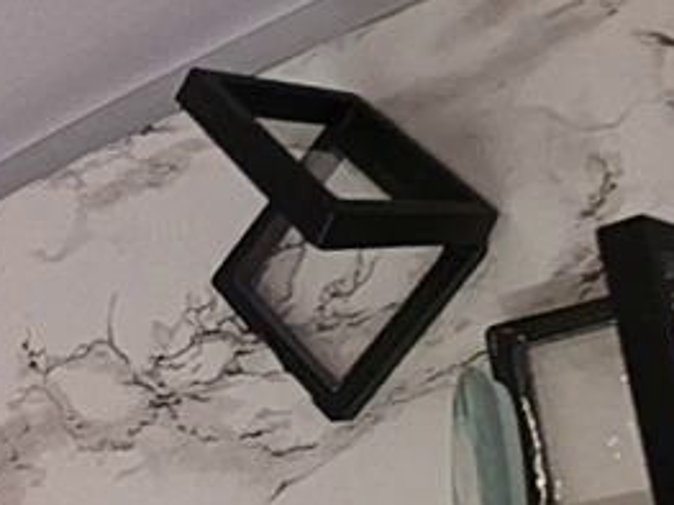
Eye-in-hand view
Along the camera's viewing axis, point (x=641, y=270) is 162mm out.
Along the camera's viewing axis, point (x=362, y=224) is 208mm out.
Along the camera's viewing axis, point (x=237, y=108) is 225mm out.
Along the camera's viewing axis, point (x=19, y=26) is 322mm out.
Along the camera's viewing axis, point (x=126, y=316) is 331mm out.
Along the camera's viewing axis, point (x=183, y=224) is 325mm out.
